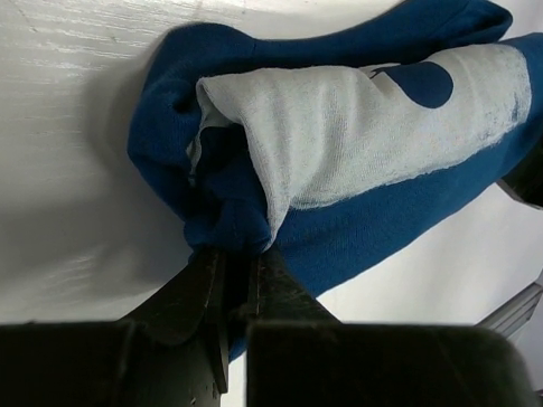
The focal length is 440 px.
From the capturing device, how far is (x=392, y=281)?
0.323 metres

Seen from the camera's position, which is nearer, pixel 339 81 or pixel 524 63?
pixel 339 81

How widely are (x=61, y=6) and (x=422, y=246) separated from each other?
292 mm

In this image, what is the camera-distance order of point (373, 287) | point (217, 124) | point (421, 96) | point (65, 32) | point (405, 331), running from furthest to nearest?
point (373, 287) → point (421, 96) → point (217, 124) → point (65, 32) → point (405, 331)

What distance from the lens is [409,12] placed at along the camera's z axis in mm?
199

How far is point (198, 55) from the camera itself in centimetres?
13.4

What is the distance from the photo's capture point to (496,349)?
1.31 inches

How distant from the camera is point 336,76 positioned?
0.458 ft

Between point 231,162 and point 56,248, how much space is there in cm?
6.2

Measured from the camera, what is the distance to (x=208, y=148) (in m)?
0.135

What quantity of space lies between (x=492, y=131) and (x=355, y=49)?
71 mm

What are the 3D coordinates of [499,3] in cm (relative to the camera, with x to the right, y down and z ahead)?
(13.6, -11.9, 25.8)

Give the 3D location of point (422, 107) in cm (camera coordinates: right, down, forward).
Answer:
(5.5, -3.5, 15.9)

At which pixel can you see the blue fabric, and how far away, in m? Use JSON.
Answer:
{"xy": [235, 219], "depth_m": 0.120}

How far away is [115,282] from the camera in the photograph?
15.7 cm

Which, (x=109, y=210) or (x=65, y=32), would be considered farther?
(x=109, y=210)

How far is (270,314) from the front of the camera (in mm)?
79

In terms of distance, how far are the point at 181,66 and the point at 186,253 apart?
0.247 ft
